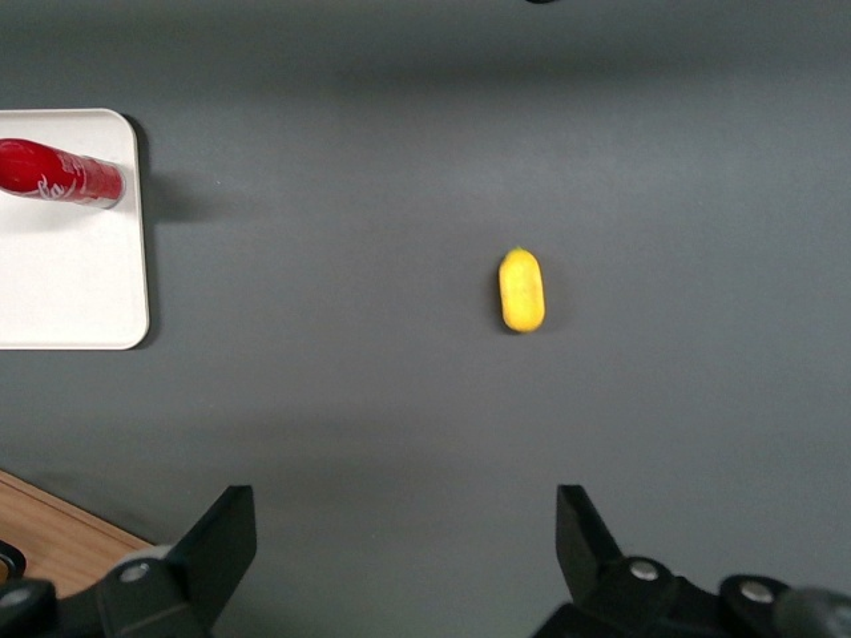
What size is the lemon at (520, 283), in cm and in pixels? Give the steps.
Real span ≈ 9.0 cm
Edge pixels: (517, 247), (525, 332)
Span in the image = √((525 − 517)² + (332 − 247)²) = 85 px
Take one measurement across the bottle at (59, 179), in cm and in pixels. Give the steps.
Real span ≈ 4.7 cm
Edge pixels: (56, 199), (65, 151)
Span in the image = √((65 − 56)² + (199 − 151)²) = 49 px
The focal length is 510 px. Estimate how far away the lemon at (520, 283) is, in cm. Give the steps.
Distance from the camera = focal length × real span / span in the image = 510 × 9.0 / 85 = 54.0 cm
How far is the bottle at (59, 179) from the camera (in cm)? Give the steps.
Distance from the camera = focal length × real span / span in the image = 510 × 4.7 / 49 = 48.9 cm
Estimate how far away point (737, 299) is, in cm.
56.8
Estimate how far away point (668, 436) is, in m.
0.59
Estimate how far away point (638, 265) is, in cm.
56.7
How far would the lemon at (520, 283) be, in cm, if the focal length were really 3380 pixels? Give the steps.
Distance from the camera = focal length × real span / span in the image = 3380 × 9.0 / 85 = 357.9 cm
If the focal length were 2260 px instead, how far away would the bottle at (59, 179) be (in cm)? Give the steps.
Distance from the camera = focal length × real span / span in the image = 2260 × 4.7 / 49 = 216.8 cm
